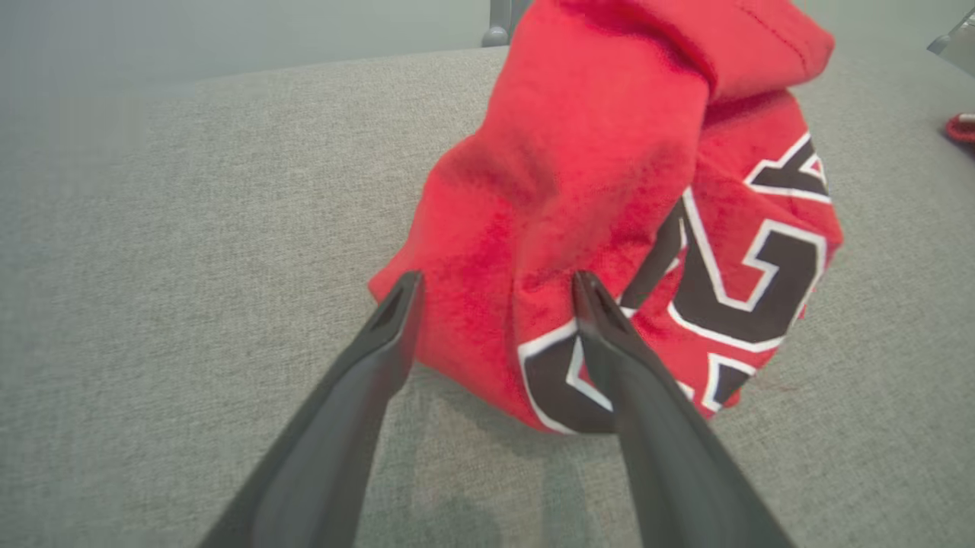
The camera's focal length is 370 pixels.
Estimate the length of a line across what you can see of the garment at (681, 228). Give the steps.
Actual size ≈ 11.2 cm
Edges: (487, 113), (805, 301)
Apparent size = sqrt((805 - 487)^2 + (301 - 113)^2) = 369 px
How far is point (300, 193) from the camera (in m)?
0.193
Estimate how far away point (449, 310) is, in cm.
11.3
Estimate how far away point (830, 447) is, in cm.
14.3
